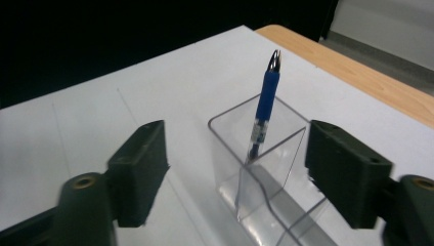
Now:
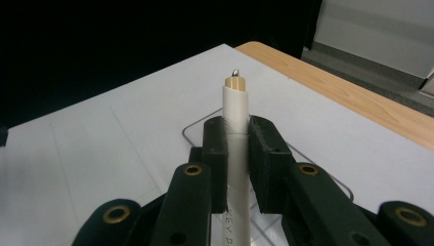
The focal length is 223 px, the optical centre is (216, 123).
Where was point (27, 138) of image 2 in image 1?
[26, 119]
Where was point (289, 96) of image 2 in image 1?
[317, 87]
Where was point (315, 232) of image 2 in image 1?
on the gripper
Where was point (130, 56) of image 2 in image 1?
[139, 35]
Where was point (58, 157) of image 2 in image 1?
[60, 142]
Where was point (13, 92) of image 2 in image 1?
[13, 67]
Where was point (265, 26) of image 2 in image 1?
[281, 11]
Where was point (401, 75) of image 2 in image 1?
[422, 70]
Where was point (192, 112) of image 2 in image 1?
[209, 99]
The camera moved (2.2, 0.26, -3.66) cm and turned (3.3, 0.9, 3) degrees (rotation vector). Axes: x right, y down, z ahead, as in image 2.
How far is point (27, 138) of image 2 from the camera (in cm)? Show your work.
Match in image 1: (26, 119)
Lens distortion: small
Corrected for the turn = (26, 119) rotated by (-3.3, -0.9, -3) degrees = (20, 142)
Disparity in x = 20 − 27 = -7 px, too small to triangulate
Estimated depth ≈ 34.8 cm
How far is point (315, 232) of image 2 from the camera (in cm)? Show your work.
Match in image 1: it moves with the camera, so can't triangulate
Estimated depth ≈ 5.3 cm
